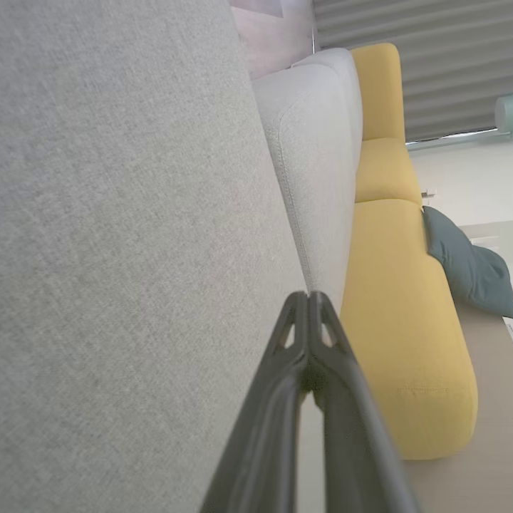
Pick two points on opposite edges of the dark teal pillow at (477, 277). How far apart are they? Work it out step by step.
Real size ≈ 46.3 cm
Opposite edges: (442, 213), (499, 316)
Size in pixels = √((499 − 442)² + (316 − 213)²) = 118 px
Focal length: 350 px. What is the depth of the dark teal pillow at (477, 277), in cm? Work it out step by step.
Depth = focal length × real size ÷ size in pixels = 350 × 46.3 ÷ 118 = 137.3 cm
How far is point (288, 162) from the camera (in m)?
0.593
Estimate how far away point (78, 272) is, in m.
0.139
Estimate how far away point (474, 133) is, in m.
3.378
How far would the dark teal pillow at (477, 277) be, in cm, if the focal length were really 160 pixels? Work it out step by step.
Depth = focal length × real size ÷ size in pixels = 160 × 46.3 ÷ 118 = 62.8 cm
